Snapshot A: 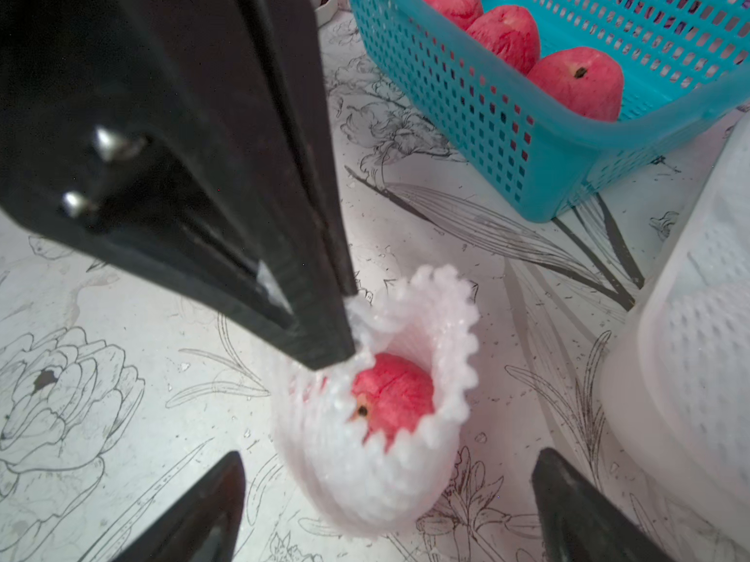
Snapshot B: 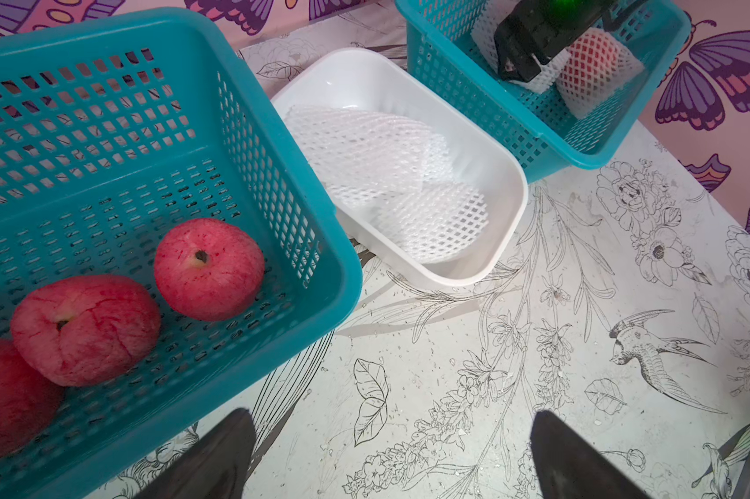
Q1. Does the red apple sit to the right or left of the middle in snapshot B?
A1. Left

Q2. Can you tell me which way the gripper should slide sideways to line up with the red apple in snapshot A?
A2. Right

